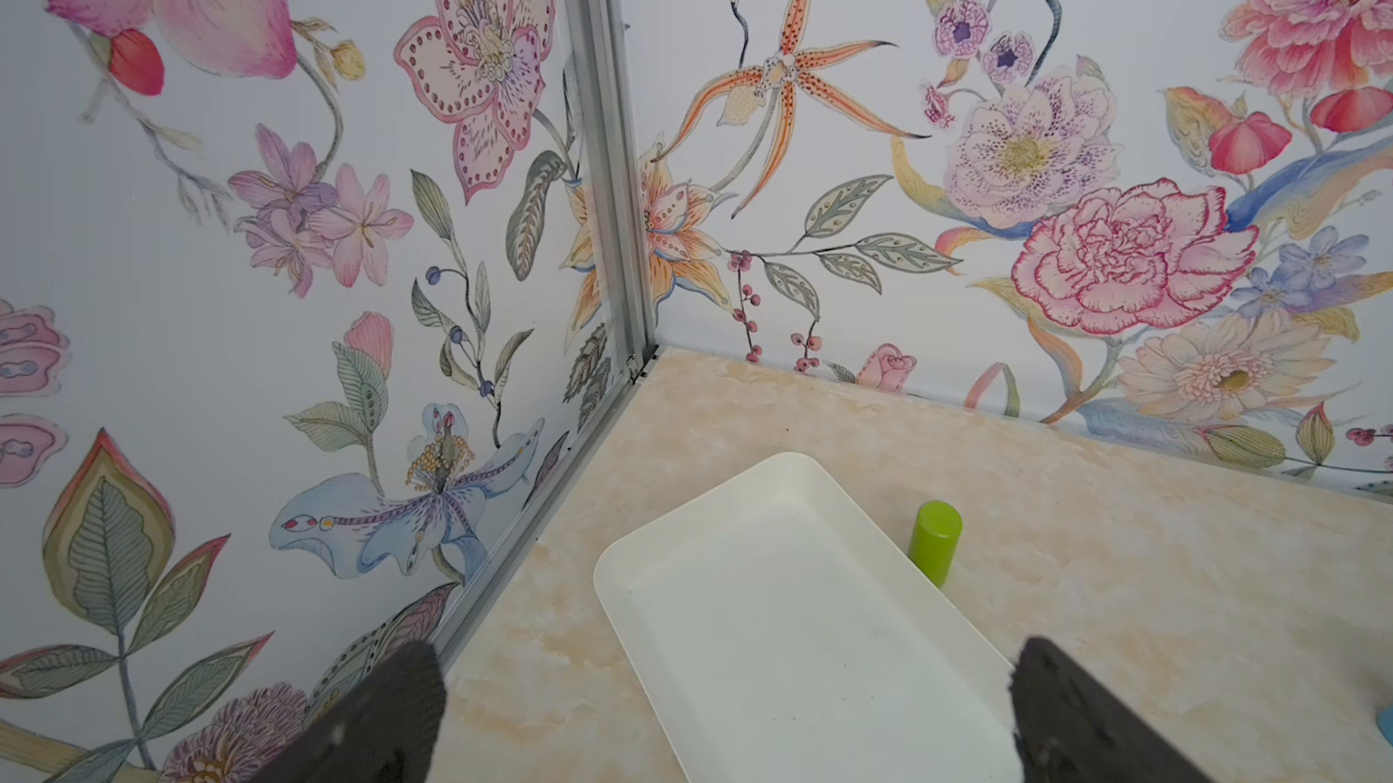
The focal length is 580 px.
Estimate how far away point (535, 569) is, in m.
0.437
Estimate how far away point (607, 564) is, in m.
0.403
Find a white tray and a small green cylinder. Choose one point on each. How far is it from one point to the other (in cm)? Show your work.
White tray: at (821, 679), depth ≈ 37.5 cm
Small green cylinder: at (937, 531), depth ≈ 39.2 cm
Gap in the image plane ≈ 11.6 cm
Depth gap = 39.2 − 37.5 = 1.7 cm
Straight-line distance = √(gap in the image plane² + depth gap²) = √(11.6² + 1.7²) = 11.7 cm
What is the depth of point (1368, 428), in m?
0.478
